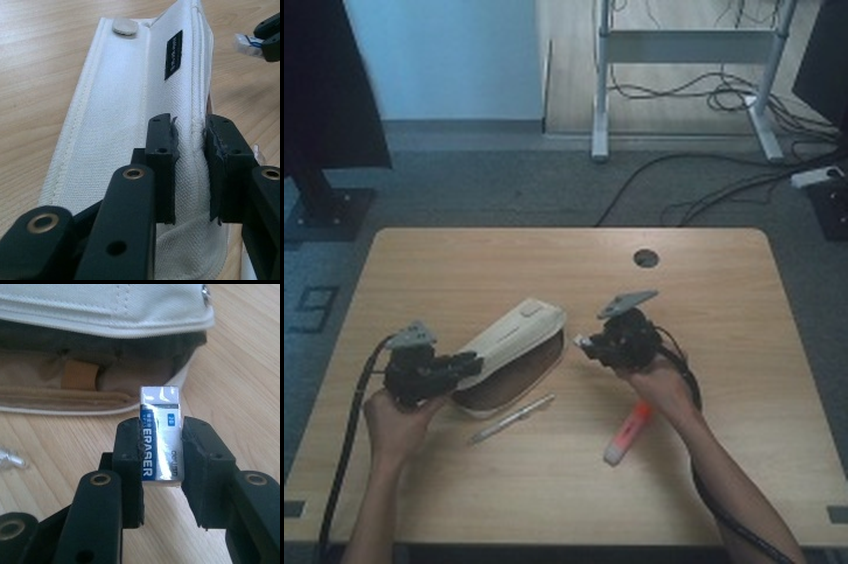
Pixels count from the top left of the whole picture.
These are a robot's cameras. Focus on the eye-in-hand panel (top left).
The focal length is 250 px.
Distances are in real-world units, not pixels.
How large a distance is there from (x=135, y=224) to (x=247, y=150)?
4.8 cm

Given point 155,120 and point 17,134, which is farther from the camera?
point 17,134

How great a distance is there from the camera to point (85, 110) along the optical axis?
0.210m

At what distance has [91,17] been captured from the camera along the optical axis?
0.299 meters

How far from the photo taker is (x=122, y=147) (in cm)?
18.9

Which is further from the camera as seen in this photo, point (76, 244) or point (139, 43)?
point (139, 43)

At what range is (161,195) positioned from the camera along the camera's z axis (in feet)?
0.283

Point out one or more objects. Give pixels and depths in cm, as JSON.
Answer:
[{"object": "soft pencil case", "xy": [129, 111], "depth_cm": 20.7}]

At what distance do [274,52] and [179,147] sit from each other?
16.9cm

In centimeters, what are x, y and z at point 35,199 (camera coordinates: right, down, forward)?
(-6.5, 3.8, 16.9)

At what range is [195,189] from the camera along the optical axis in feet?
0.314

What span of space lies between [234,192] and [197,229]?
23mm

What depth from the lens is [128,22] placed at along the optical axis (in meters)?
0.270

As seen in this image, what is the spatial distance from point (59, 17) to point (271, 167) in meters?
0.289

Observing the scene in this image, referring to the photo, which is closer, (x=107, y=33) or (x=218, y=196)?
(x=218, y=196)

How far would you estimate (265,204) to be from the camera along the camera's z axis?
0.062m

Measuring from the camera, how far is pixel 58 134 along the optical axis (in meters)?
0.200

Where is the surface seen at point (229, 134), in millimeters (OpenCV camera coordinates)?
(34, -2, 93)
